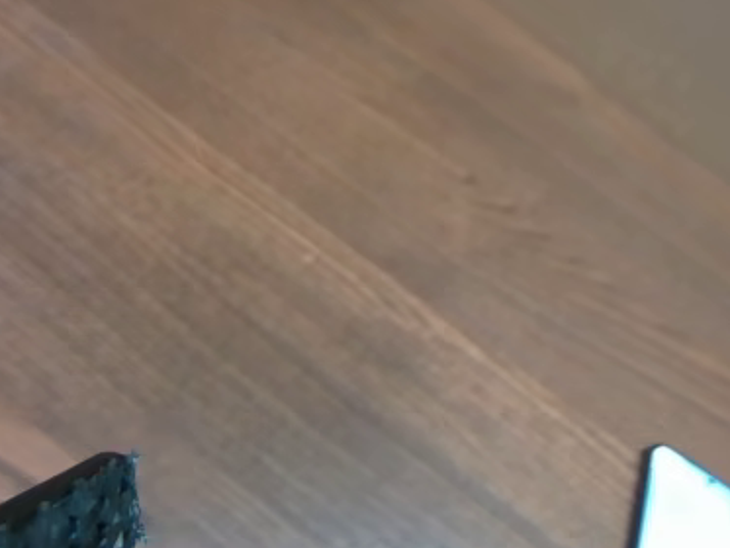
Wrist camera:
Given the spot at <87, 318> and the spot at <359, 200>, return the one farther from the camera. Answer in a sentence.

Of the pair the spot at <87, 318> and the spot at <359, 200>, the one farther out is the spot at <359, 200>.

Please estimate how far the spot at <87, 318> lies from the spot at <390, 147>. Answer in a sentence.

As the crow flies, the spot at <87, 318> to the spot at <390, 147> is 212 mm.

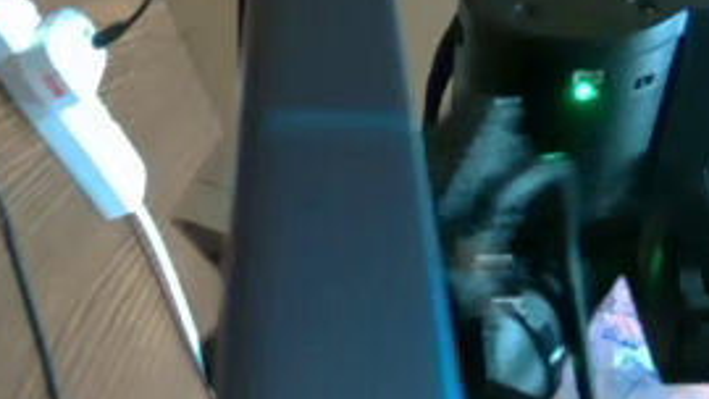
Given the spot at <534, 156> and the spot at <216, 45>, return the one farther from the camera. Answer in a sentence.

Of the pair the spot at <534, 156> and the spot at <216, 45>, the one farther out is the spot at <216, 45>.

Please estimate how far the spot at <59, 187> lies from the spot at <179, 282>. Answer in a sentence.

As the crow flies, the spot at <59, 187> to the spot at <179, 282> is 159 mm.

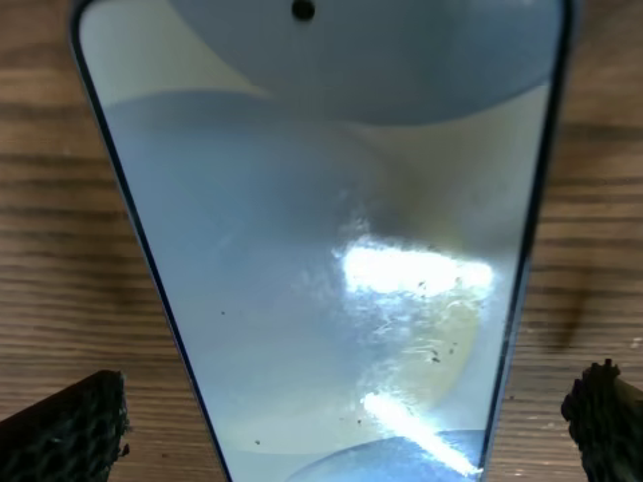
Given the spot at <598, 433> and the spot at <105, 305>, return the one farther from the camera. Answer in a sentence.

Of the pair the spot at <598, 433> and the spot at <105, 305>, the one farther out is the spot at <105, 305>.

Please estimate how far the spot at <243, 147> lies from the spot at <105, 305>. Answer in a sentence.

As the crow flies, the spot at <243, 147> to the spot at <105, 305> is 60 mm.

